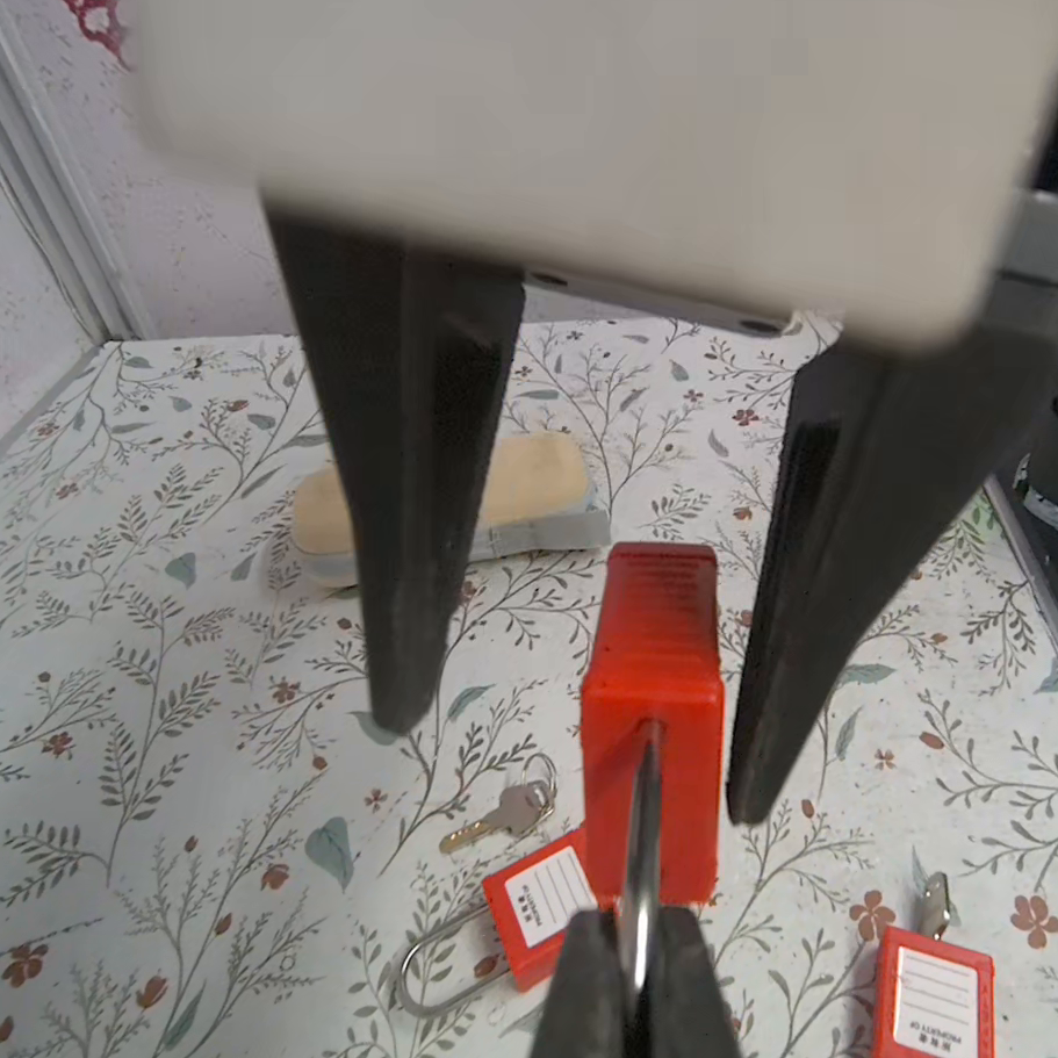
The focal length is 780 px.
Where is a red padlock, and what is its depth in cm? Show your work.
Pixel: (654, 664)
Opposite edges: (581, 722), (722, 725)
Size in pixels = √((722 − 581)² + (725 − 722)²) = 141 px
Physical size ≈ 2.0 cm
Distance from the camera = focal length × physical size ÷ size in pixels = 780 × 2.0 ÷ 141 = 11.1 cm
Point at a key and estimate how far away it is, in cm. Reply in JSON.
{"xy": [530, 799], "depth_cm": 35.9}
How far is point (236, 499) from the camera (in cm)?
53.6
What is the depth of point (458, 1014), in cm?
30.0
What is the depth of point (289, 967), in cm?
31.7
